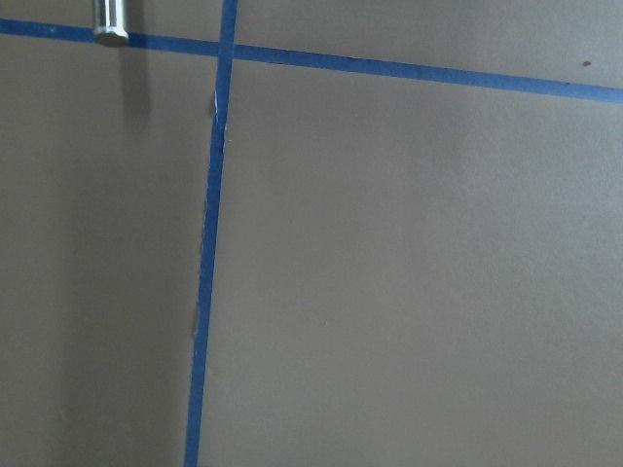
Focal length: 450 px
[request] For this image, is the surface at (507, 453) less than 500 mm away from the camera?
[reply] Yes.
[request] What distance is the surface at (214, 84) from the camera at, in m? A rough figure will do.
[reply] 0.32 m, roughly.
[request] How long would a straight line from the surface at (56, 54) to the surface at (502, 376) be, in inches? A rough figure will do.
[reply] It's about 16 in.
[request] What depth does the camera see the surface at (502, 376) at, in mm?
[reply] Roughly 342 mm from the viewpoint.
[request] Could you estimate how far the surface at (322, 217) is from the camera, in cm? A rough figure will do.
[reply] It's roughly 33 cm from the lens.
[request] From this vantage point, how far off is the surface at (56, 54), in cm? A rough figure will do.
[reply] Depth: 31 cm.
